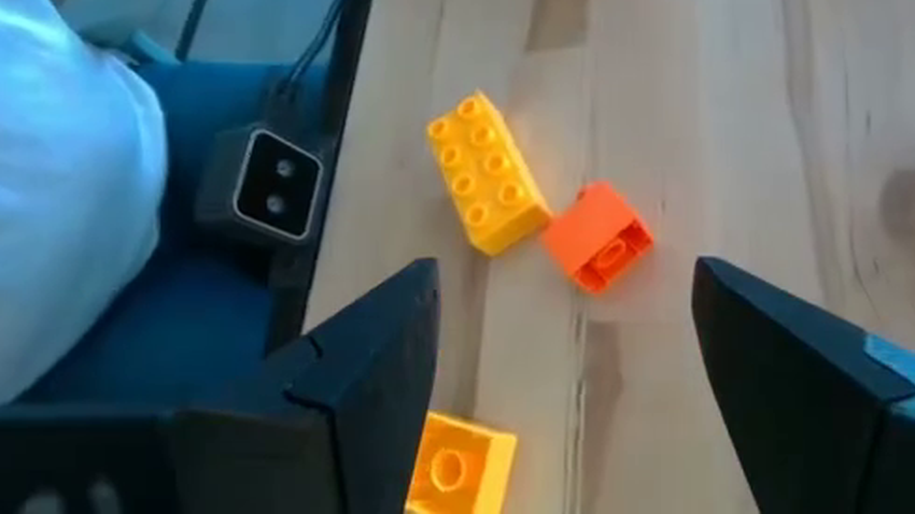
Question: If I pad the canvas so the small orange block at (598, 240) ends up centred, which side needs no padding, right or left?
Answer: Left

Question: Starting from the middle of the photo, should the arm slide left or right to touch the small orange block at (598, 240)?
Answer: Right

